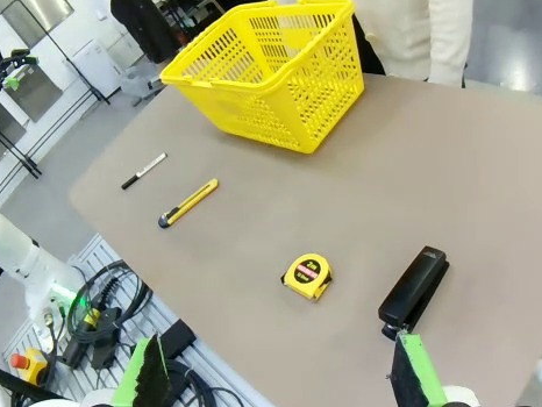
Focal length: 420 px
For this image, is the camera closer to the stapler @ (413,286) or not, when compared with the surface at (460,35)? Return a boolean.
true
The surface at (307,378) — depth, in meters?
0.493
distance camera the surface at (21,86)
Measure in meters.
3.747
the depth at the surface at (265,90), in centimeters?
59.8
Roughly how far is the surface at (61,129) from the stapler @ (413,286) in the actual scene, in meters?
4.548
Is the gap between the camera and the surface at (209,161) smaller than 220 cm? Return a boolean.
true
